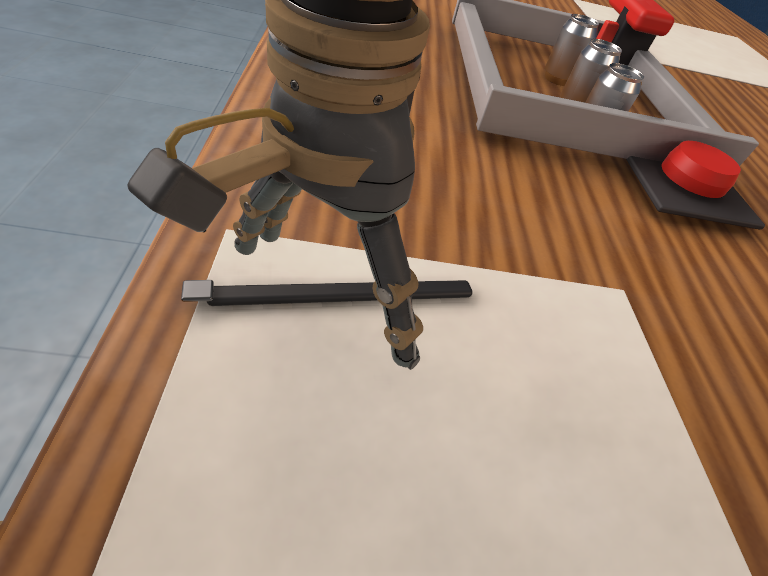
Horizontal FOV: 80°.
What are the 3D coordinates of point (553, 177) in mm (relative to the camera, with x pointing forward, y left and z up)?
(530, -195, 127)

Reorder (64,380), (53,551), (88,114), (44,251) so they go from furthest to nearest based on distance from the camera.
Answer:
(88,114)
(44,251)
(64,380)
(53,551)

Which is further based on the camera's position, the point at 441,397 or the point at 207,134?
the point at 207,134

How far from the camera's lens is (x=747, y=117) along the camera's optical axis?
2.596 ft

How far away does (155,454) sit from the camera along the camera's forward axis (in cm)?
24.7

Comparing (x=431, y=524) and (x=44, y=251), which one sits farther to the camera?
(x=44, y=251)

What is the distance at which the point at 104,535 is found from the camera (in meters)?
0.221

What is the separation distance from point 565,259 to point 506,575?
0.925 feet

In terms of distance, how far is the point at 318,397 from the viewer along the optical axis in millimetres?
287

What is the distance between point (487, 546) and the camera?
0.248 m

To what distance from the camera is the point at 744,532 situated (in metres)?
0.284

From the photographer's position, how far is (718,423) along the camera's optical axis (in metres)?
0.337

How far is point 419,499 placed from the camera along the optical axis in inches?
10.13

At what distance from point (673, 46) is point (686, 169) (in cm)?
68.6

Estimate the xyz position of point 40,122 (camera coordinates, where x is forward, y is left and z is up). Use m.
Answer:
(1.660, 1.240, 0.597)

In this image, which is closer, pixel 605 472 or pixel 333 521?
pixel 333 521

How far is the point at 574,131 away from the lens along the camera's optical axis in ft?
1.779

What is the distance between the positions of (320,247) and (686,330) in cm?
32.2

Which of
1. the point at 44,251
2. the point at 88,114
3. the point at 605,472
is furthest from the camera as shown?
the point at 88,114

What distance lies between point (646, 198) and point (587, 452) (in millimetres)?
365

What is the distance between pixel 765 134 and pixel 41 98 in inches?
87.77

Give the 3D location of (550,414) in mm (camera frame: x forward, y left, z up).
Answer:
(311, -113, -86)

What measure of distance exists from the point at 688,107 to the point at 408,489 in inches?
26.03
